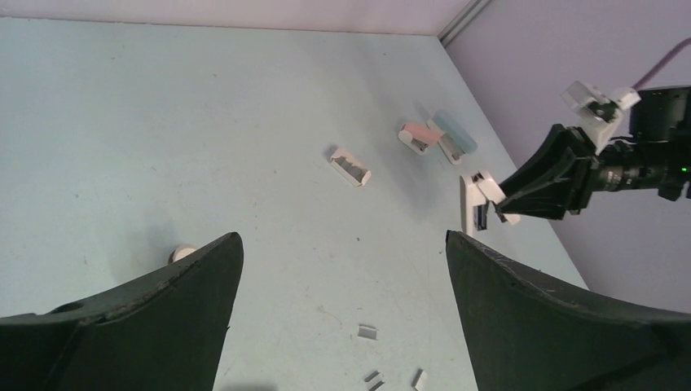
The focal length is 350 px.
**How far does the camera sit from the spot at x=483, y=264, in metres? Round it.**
0.11

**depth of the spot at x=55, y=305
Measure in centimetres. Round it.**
30

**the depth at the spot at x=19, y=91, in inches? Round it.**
14

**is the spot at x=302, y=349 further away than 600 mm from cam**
No.

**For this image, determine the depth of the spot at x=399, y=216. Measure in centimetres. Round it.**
56

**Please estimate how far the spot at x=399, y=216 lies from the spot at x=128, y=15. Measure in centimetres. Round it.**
46

